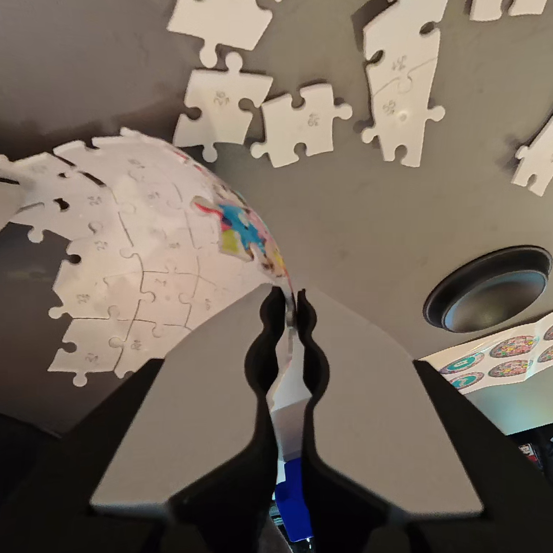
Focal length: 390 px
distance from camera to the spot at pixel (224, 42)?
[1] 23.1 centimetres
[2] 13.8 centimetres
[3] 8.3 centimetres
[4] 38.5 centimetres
[2]
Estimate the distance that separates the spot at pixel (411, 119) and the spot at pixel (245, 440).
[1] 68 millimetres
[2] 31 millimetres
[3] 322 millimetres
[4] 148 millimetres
[4]
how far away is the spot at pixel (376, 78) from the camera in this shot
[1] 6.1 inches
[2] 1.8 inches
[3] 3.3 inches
[1]
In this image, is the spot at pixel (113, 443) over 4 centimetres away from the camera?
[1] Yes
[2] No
[1]
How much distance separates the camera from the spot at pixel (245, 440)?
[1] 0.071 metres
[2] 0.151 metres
[1]
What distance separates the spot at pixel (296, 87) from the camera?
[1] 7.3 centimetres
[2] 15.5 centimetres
[2]
